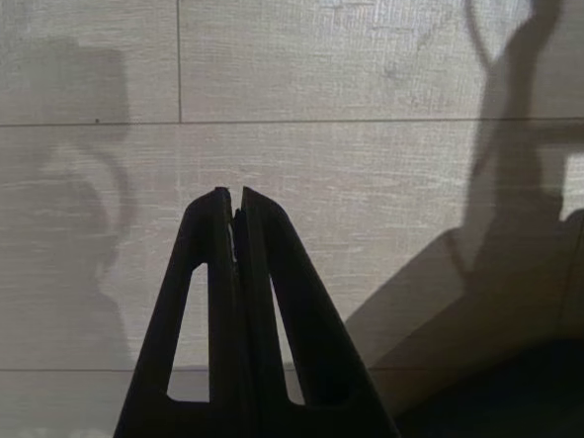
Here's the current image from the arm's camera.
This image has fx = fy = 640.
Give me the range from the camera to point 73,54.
Point 73,54 lies at roughly 39.8 cm from the camera.
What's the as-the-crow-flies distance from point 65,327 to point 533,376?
From point 65,327 to point 533,376 it is 34.2 cm.
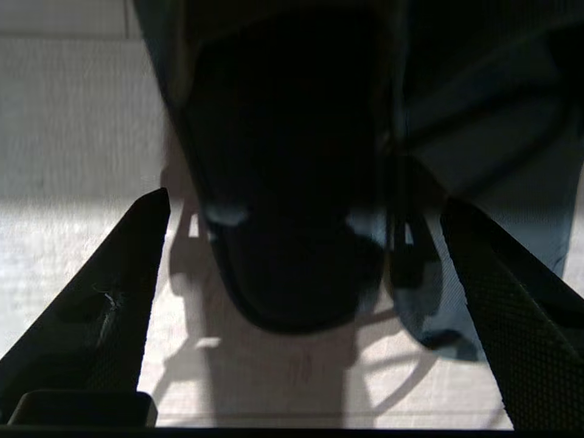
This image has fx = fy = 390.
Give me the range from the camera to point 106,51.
Point 106,51 lies at roughly 15.8 cm from the camera.
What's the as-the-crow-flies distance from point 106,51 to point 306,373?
From point 106,51 to point 306,373 it is 18.3 cm.
